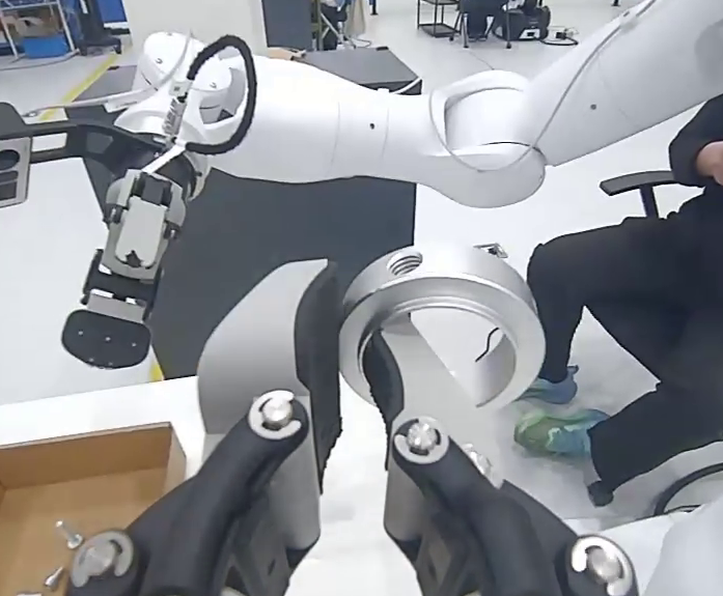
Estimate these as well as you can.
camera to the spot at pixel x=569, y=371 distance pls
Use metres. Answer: ~1.462 metres
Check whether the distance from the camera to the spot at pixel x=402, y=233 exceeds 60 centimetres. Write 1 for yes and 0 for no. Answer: 1
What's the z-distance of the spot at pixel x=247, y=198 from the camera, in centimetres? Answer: ~118.3 centimetres
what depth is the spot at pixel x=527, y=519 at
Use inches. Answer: ~3.0 inches
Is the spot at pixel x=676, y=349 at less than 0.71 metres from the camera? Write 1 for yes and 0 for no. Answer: 0
